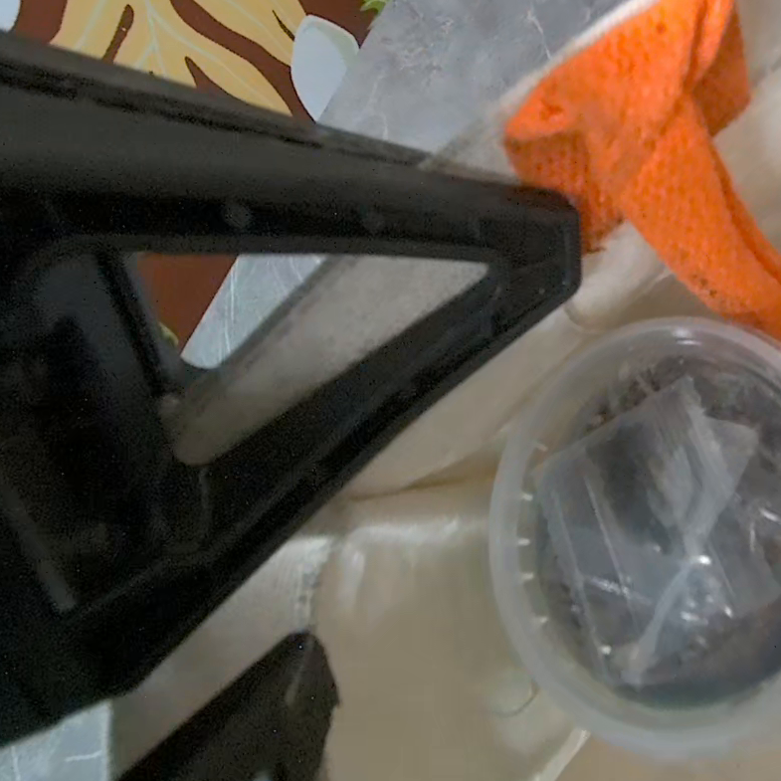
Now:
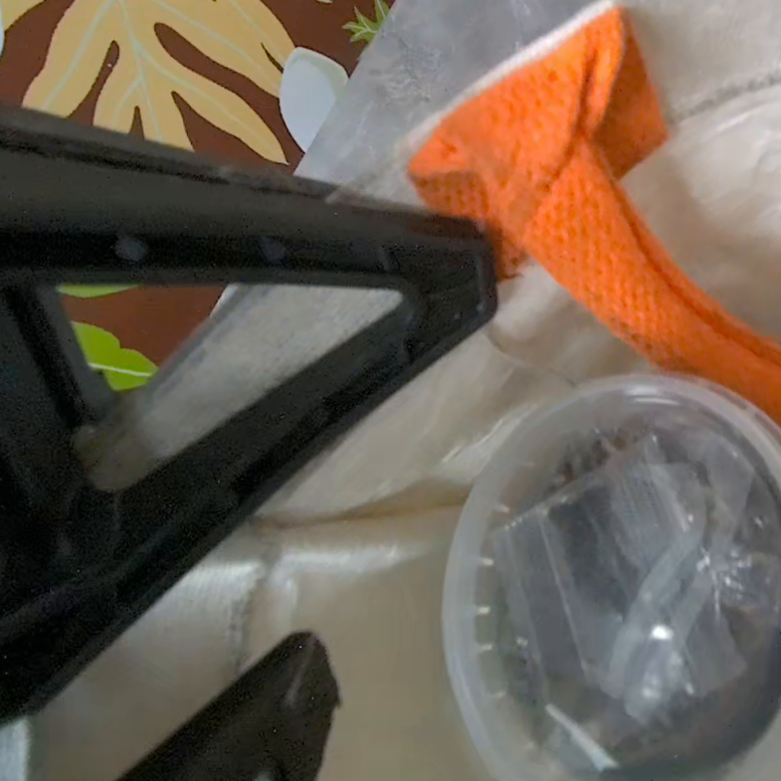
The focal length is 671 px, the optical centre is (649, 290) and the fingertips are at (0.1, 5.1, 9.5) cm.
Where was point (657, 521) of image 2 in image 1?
[694, 455]
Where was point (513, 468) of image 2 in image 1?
[552, 410]
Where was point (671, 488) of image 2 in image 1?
[707, 425]
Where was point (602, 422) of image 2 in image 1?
[638, 363]
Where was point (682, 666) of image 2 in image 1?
[719, 590]
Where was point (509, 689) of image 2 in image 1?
[553, 614]
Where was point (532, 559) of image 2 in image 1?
[572, 494]
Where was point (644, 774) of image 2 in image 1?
[682, 692]
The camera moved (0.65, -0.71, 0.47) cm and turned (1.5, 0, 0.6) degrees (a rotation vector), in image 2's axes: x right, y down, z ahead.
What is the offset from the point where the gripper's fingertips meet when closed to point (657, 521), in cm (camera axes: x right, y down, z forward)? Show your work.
In image 1: (694, 455)
Lens distortion: small, but non-square pixels can throw off triangulation
Depth ≈ 11.6 cm
Right of the camera ≈ 0.1 cm
Down from the camera ≈ 3.7 cm
Offset = (right, down, depth) − fingertips = (0.1, 3.7, 11.6) − (0.1, 5.1, 9.5) = (0.0, -1.4, 2.1) cm
Between the fingers? no
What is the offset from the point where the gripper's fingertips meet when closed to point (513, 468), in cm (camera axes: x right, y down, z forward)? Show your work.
In image 1: (552, 410)
Lens distortion: small, but non-square pixels can throw off triangulation
Depth ≈ 12.1 cm
Right of the camera ≈ -2.4 cm
Down from the camera ≈ 3.0 cm
Offset = (right, down, depth) − fingertips = (-2.4, 3.0, 12.1) − (0.1, 5.1, 9.5) = (-2.5, -2.1, 2.6) cm
Between the fingers? no
